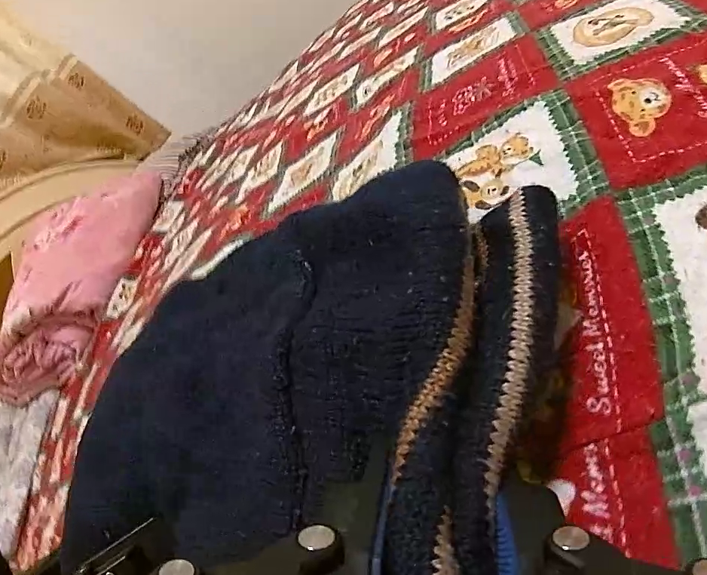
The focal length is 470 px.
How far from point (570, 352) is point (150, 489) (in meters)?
0.161

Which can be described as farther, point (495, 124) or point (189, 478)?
point (495, 124)

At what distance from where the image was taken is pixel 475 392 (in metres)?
0.100

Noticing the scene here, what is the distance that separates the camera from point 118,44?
1.561m

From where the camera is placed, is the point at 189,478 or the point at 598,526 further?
the point at 189,478

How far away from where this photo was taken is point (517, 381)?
9.7 cm

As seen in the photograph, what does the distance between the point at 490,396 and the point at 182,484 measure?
0.116 m

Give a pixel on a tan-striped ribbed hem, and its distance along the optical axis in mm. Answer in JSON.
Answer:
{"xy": [494, 354], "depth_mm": 104}

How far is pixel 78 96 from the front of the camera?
4.637 ft

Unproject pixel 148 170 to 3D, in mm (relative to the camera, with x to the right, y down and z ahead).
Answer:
(-612, -347, 1239)

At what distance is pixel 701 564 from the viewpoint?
0.166ft

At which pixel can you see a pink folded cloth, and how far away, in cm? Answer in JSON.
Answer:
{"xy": [71, 278], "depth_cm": 82.2}

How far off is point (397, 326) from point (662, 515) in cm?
8.3

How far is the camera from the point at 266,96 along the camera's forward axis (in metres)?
0.988

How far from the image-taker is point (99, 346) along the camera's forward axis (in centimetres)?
68.9

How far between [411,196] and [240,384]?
8.2cm

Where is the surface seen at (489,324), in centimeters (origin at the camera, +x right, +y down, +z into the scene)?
(3.4, 0.9, 11.1)

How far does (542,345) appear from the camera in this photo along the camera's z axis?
102 millimetres

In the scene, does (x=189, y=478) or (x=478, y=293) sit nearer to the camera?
(x=478, y=293)
